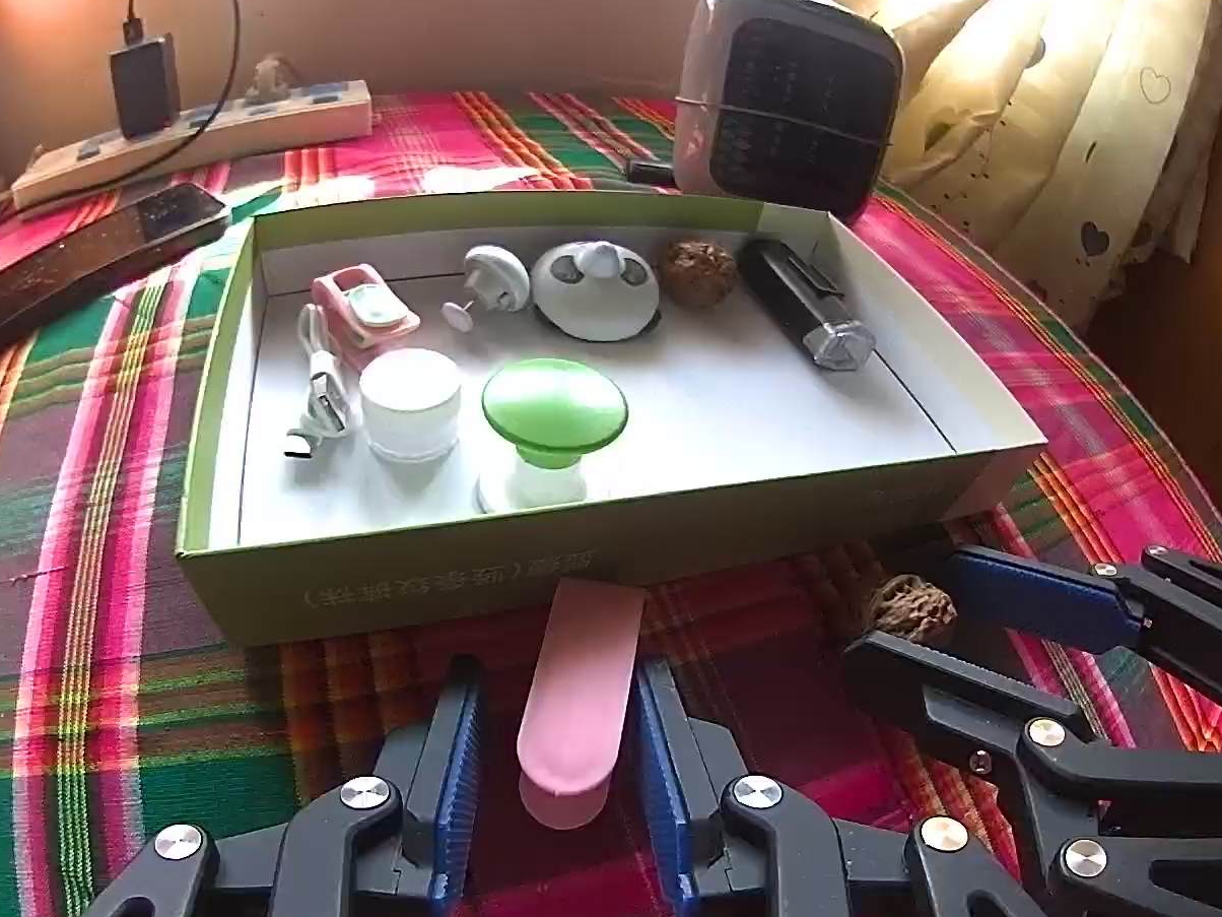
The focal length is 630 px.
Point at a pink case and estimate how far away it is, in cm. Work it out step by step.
Pixel: (580, 698)
Edges: (527, 695), (624, 714)
Apparent size = sqrt((624 - 527)**2 + (714 - 695)**2) = 99 px
True size ~ 1.7 cm
Depth = focal length * true size / apparent size = 630 * 1.7 / 99 = 10.8 cm
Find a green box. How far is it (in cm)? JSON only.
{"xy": [453, 581], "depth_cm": 12.3}
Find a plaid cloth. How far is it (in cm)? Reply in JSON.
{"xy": [47, 637], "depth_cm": 11.8}
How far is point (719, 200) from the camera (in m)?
0.225
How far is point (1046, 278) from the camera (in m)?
0.638
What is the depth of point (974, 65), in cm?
41.7
